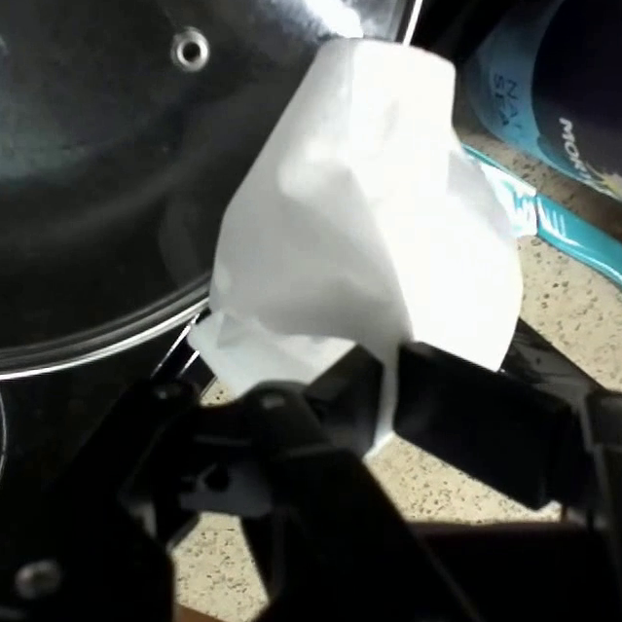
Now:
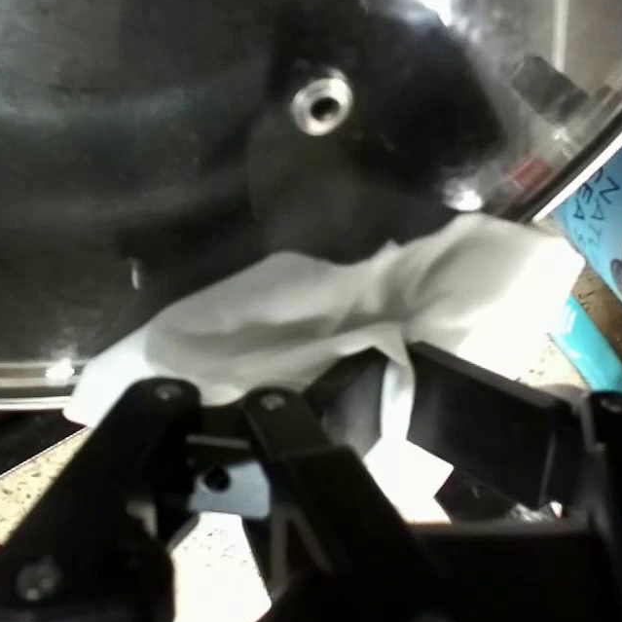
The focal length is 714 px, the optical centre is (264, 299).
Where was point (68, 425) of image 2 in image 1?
hidden
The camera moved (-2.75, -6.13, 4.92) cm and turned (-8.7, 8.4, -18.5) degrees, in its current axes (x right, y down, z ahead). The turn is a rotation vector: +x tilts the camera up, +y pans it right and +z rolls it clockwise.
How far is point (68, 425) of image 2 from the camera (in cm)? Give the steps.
Match in image 1: hidden, so can't triangulate
Depth by eye: about 26.8 cm
